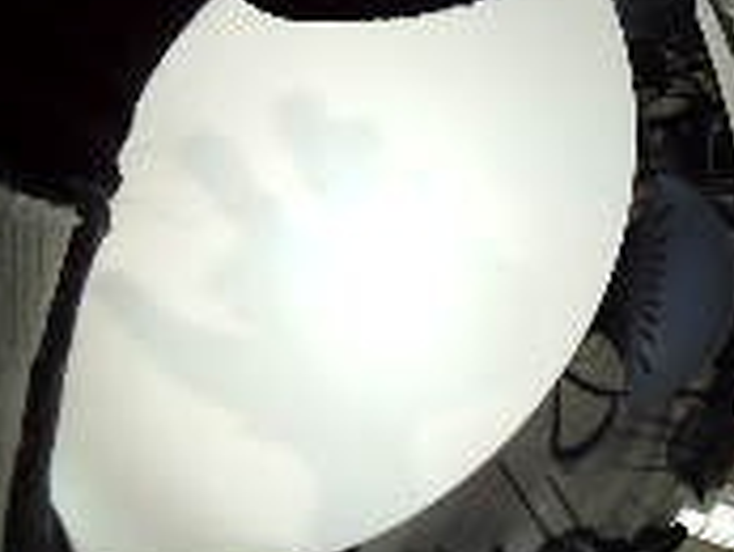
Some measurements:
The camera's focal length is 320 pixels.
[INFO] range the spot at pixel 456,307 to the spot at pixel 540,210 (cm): 11.7
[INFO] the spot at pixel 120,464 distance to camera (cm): 15.3
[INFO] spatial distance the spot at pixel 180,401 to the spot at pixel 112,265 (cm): 8.6
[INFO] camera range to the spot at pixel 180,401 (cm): 16.5
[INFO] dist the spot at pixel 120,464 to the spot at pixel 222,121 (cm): 22.1
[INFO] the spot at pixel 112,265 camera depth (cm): 14.9
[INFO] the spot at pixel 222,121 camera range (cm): 15.7
